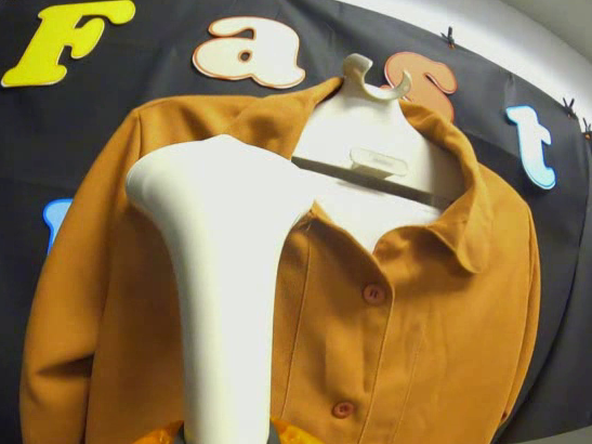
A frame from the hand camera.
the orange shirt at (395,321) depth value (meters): 0.238
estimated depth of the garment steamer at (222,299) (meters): 0.107
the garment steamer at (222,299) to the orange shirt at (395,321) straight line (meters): 0.170
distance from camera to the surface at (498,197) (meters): 0.291
